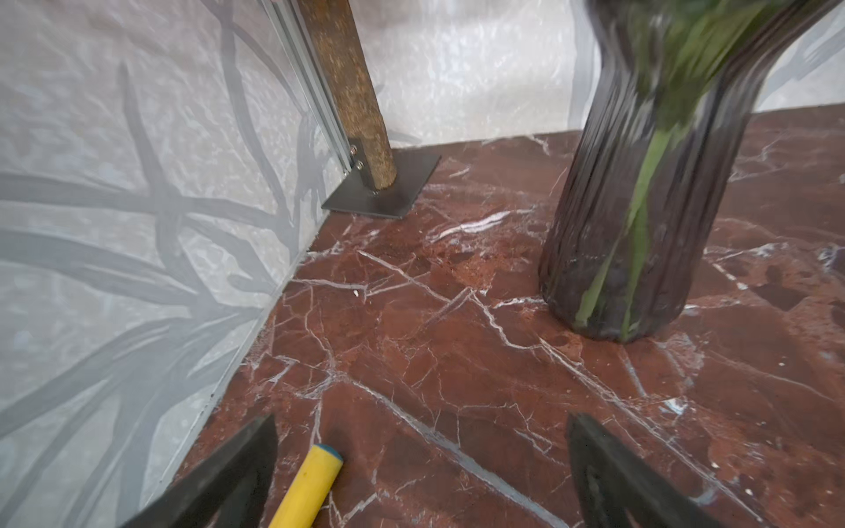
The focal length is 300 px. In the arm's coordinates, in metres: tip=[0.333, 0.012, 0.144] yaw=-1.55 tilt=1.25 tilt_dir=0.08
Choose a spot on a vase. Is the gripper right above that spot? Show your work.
Vase: pixel (688, 53)
Where the gripper would land: (463, 499)
Error right in the image ≈ 0.112 m
Error up in the image ≈ 0.098 m
Image right, in the arm's axes = (cos(yaw), sin(yaw)) = (cos(-1.55), sin(-1.55)) = (0.021, -1.000)
Image up, in the arm's axes = (-sin(yaw), cos(yaw)) = (1.000, 0.021)
Move = error right × image right + error up × image up = 0.112 × (0.021, -1.000) + 0.098 × (1.000, 0.021) = (0.100, -0.110) m
Goal = tip + move = (0.333, 0.012) + (0.100, -0.110) = (0.433, -0.098) m
Distance to move = √(0.100² + (-0.110)²) = 0.149 m
Lined up (within 0.02 m)? 0.149 ≥ 0.02, so no
